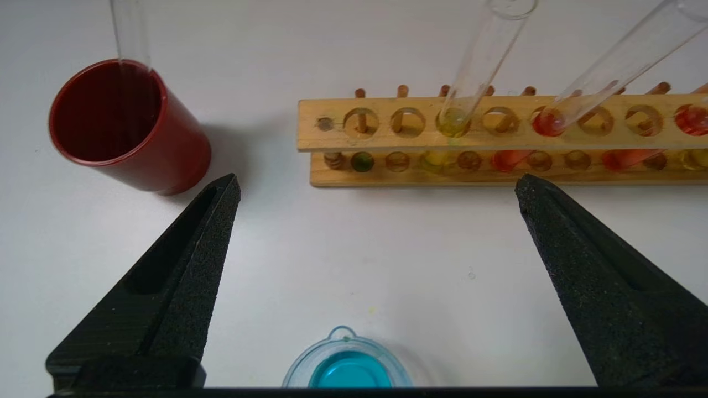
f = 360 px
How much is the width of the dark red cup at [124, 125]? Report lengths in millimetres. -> Close to 78 millimetres.
